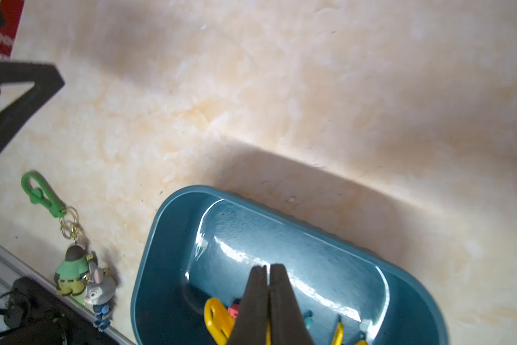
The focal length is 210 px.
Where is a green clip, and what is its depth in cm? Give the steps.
Position in the image: (52, 203)
Endpoints: (33, 203), (51, 189)
Apparent size = sqrt((51 - 33)^2 + (203 - 189)^2) = 23 px
True size ≈ 3.5 cm
Distance = focal length * true size / apparent size = 210 * 3.5 / 23 = 32.0 cm
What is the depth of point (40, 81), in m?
0.144
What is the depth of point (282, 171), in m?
0.233
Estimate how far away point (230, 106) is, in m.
0.249
